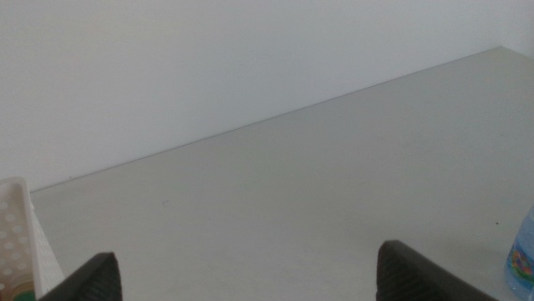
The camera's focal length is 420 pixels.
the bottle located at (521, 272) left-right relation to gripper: right
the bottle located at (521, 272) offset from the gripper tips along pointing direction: 23 cm
